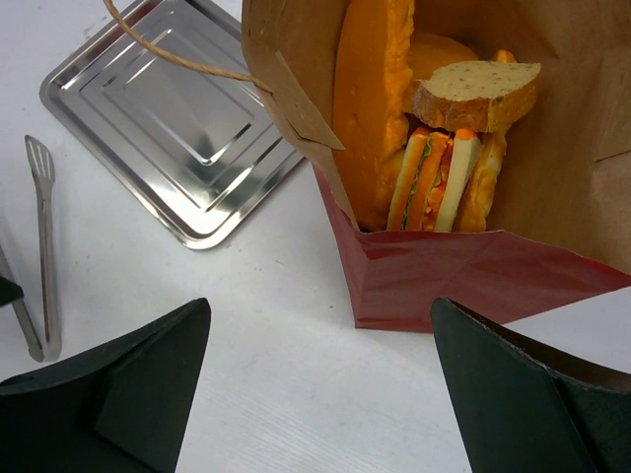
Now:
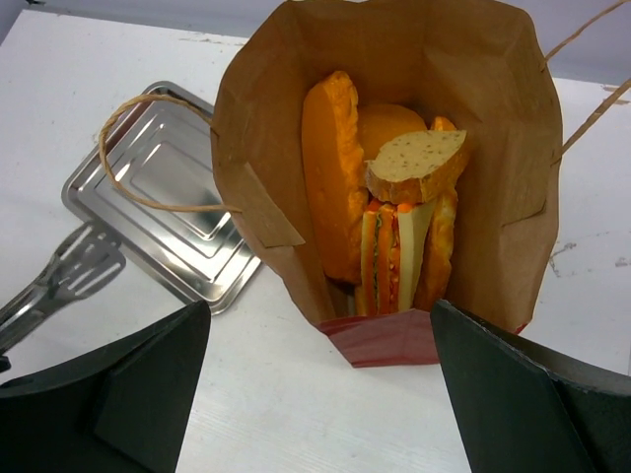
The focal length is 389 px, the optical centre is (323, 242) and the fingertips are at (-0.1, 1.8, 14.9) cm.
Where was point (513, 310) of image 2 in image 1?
[620, 254]
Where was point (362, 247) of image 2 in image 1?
[397, 183]
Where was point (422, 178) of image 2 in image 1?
[493, 100]
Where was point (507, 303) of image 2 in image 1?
[609, 245]
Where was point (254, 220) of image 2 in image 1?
[287, 106]
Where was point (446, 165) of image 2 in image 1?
[520, 91]
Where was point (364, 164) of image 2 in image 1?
[414, 83]
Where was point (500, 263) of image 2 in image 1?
[594, 203]
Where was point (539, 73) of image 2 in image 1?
out of view
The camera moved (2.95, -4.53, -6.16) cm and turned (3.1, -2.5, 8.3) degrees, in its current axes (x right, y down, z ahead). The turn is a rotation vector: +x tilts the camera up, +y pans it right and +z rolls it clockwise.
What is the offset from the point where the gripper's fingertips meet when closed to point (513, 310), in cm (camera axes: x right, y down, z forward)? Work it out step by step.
In image 1: (620, 254)
Lens distortion: small
Without the rotation = (620, 254) rotated by (-3.1, 2.5, -8.3) degrees = (648, 230)
Parallax in x = 648 - 513 = 135 px
Pixels from centre = 648 - 323 = 325 px
Depth = (focal length * move right - pixels from centre * move ahead) / parallax = (389 * 2.95 - 325 * (-6.16)) / 135 = (1147.55 - (-2002)) / 135 = 3149.55 / 135 = 23.3 cm
Right of the camera = (x - centre x) * depth / focal length = (513 - 323) * 23.3 / 389 = 11.4 cm
Down from the camera = (y - centre y) * depth / focal length = (310 - 242) * 23.3 / 389 = 4.1 cm
Offset = (right, down, depth) - fingertips = (11.4, 4.1, 23.3) - (-0.1, 1.8, 14.9) = (11.5, 2.3, 8.4) cm
Is that point where the fingertips would close? no
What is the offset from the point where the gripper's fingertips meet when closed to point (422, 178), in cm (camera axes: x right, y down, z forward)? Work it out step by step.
In image 1: (493, 100)
Lens distortion: small
Without the rotation = (493, 100) rotated by (-3.1, 2.5, -8.3) degrees = (489, 97)
Parallax in y = 97 - 178 = -81 px
Pixels from centre = 97 - 242 = -145 px
Depth = (focal length * move down - pixels from centre * move ahead) / parallax = (389 * (-4.53) - (-145) * (-6.16)) / (-81) = (-1762.17 - 893.2) / (-81) = -2655.37 / (-81) = 32.8 cm
Right of the camera = (x - centre x) * depth / focal length = (422 - 323) * 32.8 / 389 = 8.3 cm
Down from the camera = (y - centre y) * depth / focal length = (178 - 242) * 32.8 / 389 = -5.4 cm
Offset = (right, down, depth) - fingertips = (8.3, -5.4, 32.8) - (-0.1, 1.8, 14.9) = (8.4, -7.2, 17.9) cm
Is that point where the fingertips would close? no
